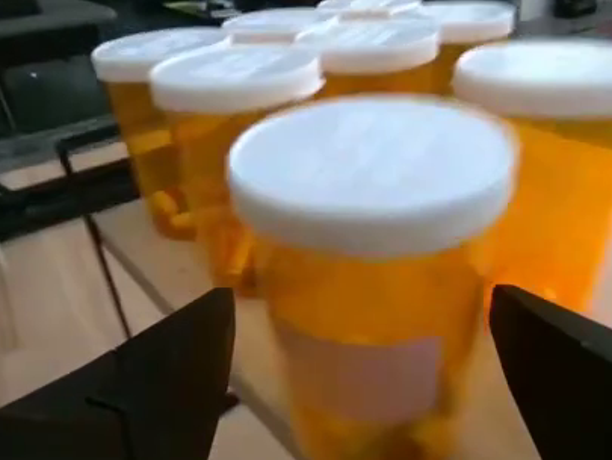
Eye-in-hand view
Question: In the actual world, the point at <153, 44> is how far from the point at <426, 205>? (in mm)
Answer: 130 millimeters

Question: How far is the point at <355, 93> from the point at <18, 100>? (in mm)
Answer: 3599 millimeters

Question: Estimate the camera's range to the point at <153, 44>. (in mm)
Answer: 161 millimeters

